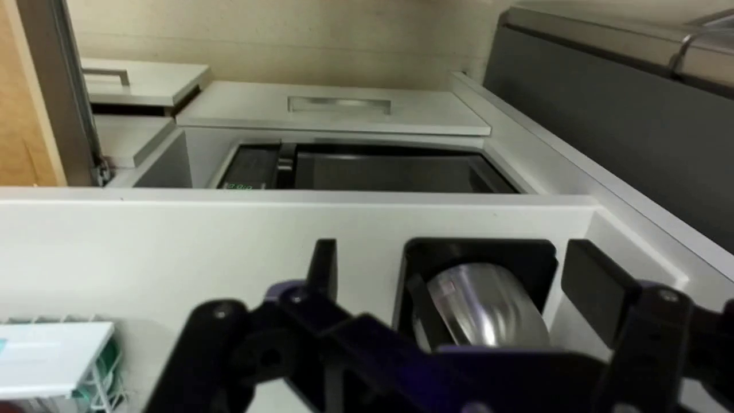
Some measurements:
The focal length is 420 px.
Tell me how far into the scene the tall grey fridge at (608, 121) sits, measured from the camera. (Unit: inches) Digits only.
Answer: 30
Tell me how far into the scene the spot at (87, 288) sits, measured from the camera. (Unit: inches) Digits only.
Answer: 22
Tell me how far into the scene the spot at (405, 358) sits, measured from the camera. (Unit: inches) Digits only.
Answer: 3
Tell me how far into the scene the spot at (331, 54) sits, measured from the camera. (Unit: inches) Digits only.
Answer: 48
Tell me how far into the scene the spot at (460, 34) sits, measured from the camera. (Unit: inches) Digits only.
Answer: 48
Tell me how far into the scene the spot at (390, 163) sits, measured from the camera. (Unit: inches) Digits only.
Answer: 32
